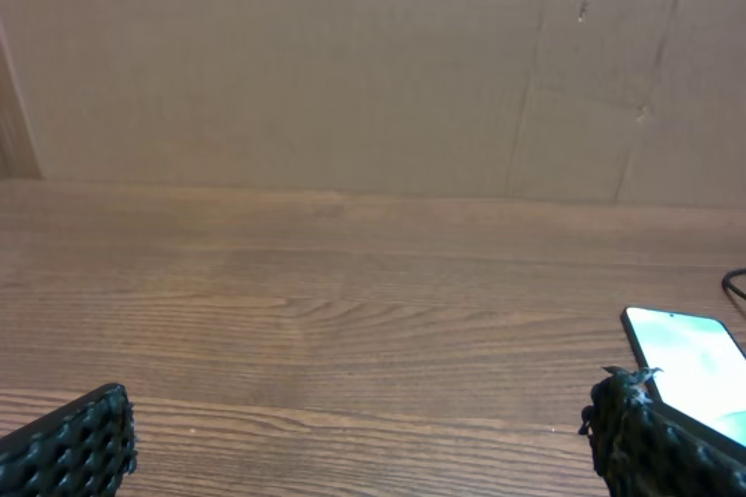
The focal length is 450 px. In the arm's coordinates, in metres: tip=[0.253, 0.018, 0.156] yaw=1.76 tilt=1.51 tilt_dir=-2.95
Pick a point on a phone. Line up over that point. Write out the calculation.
Phone: at (709, 384)
Where the gripper would land: below the image
Error right in the image ≈ 0.258 m
Error up in the image ≈ 0.160 m
Image right, in the arm's axes = (cos(yaw), sin(yaw)) = (cos(1.76), sin(1.76)) = (-0.188, 0.982)
Image up, in the arm's axes = (-sin(yaw), cos(yaw)) = (-0.982, -0.188)
Move = error right · image right + error up · image up = 0.258 · (-0.188, 0.982) + 0.160 · (-0.982, -0.188) = (-0.206, 0.223) m
Goal = tip + move = (0.253, 0.018) + (-0.206, 0.223) = (0.047, 0.241) m
Length of the move = √((-0.206)² + 0.223²) = 0.304 m
Lined up before the move (within 0.02 m)? 0.304 ≥ 0.02, so no
